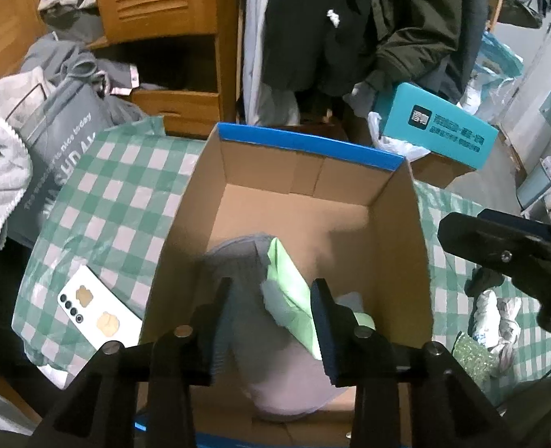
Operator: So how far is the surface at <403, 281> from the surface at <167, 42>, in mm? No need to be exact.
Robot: 1072
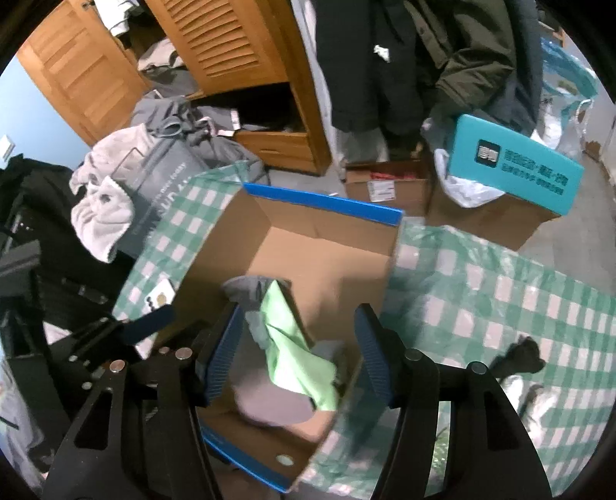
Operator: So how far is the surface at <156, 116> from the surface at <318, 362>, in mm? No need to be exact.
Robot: 879
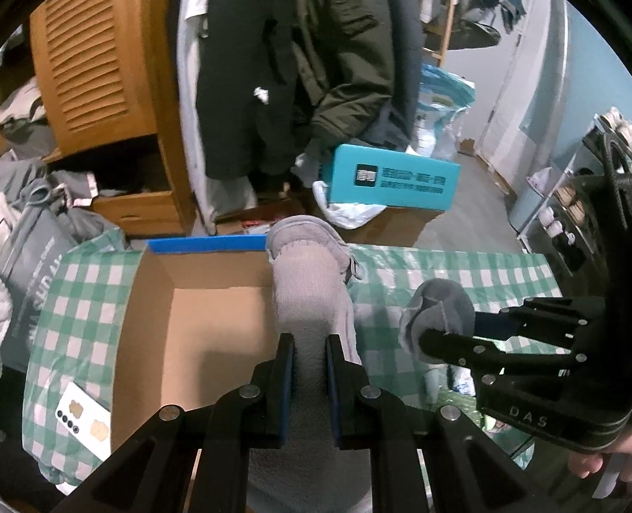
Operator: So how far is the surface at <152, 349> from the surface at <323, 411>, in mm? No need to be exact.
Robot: 268
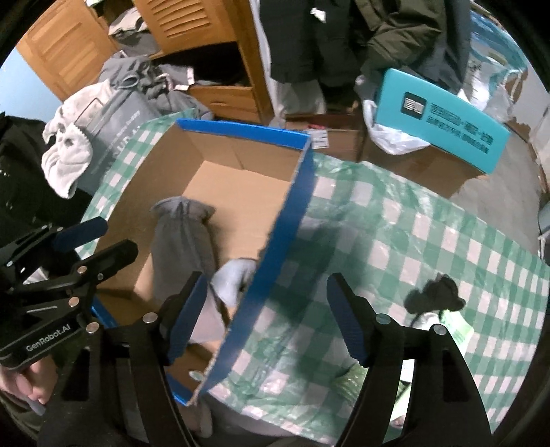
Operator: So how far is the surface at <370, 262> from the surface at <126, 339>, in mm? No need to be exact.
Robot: 269
